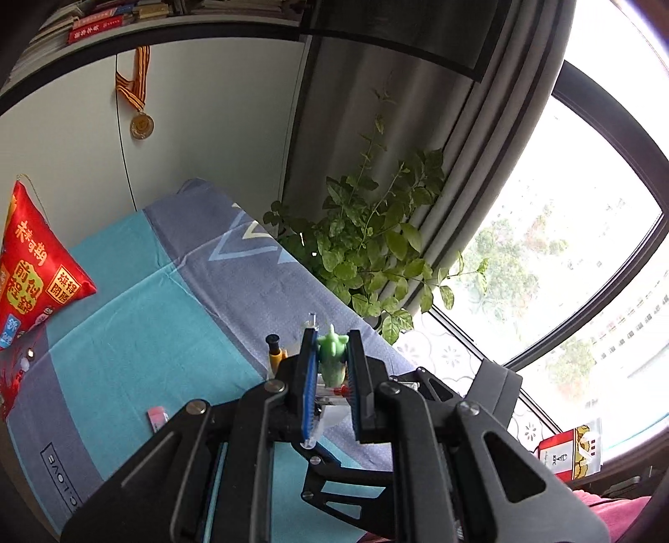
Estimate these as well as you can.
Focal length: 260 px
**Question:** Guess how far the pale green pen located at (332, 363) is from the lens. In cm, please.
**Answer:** It's roughly 11.5 cm from the lens.

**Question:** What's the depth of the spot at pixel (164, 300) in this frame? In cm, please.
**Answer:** Around 27.9 cm.

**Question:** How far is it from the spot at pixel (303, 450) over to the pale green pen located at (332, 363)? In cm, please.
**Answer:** It's about 9.2 cm.

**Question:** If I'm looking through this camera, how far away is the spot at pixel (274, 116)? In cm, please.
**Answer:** The camera is 66.4 cm from the spot at pixel (274, 116).

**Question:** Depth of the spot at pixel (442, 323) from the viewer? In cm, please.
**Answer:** About 106.8 cm.

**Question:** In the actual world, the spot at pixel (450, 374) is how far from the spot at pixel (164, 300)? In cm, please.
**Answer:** Close to 106.3 cm.

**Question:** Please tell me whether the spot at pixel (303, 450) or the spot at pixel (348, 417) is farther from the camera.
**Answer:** The spot at pixel (348, 417) is the farther one.

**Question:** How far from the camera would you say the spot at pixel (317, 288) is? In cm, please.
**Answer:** I'd estimate 35.5 cm.

